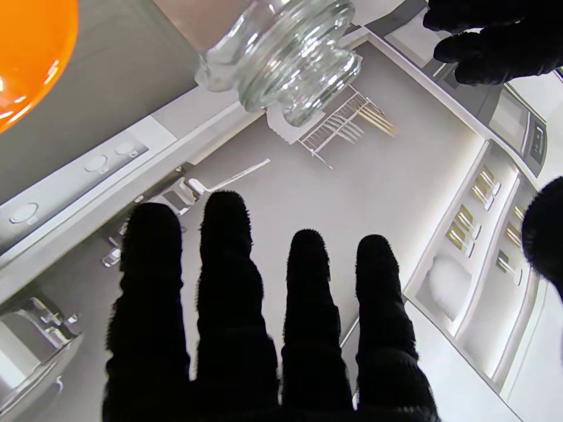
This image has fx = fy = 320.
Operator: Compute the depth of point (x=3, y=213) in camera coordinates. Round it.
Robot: 0.40 metres.
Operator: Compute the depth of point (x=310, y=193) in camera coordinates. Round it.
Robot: 0.54 metres.
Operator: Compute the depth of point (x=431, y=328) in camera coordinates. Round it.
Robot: 0.53 metres.
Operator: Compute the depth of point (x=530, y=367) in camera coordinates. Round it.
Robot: 0.56 metres.
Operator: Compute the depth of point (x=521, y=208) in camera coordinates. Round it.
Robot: 0.68 metres.
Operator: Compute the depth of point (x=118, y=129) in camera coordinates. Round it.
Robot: 0.46 metres.
